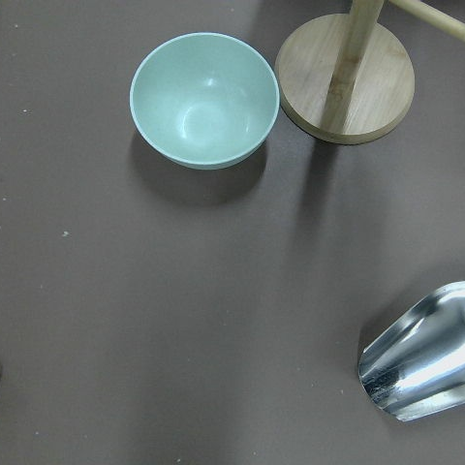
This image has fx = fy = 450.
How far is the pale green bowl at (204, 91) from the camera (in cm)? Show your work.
Physical span ≈ 13.2 cm
Edge pixels: (138, 66), (268, 131)
Span in the image = √((268 - 138)² + (131 - 66)²) = 145 px
Distance = focal length · physical span / span in the image = 450 · 13.2 / 145 = 41.0 cm
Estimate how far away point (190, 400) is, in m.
0.393
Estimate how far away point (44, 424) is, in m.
0.382
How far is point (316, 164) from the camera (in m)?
0.457
